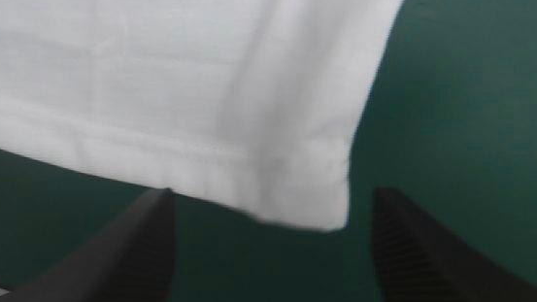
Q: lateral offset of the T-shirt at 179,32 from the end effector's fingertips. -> Roughly 1.3 in left.
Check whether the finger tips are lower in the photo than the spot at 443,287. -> No.
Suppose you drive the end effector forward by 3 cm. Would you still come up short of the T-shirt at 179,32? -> yes
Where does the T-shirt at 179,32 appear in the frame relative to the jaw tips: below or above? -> In the frame, the T-shirt at 179,32 is above the jaw tips.
